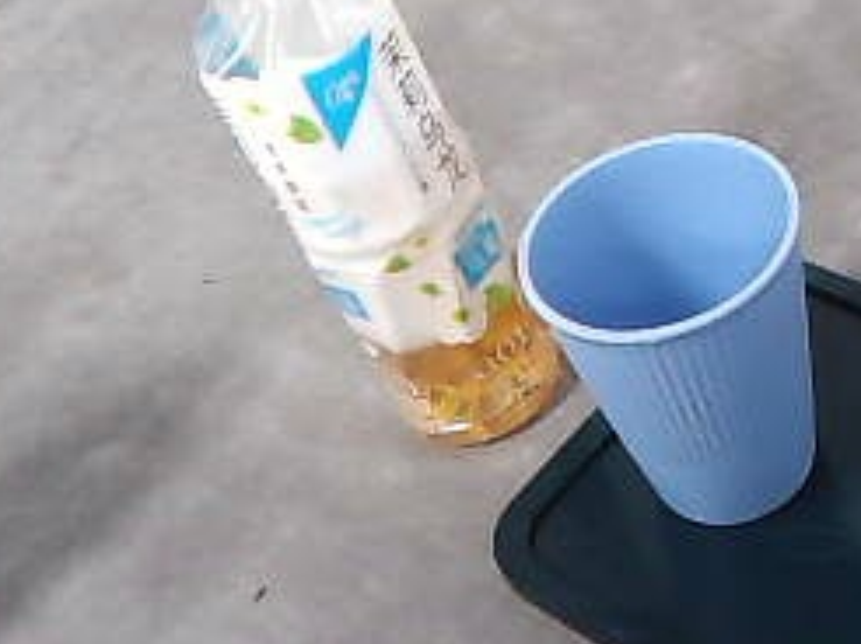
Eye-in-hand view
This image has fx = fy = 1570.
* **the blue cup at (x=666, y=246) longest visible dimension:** 11.8 centimetres.
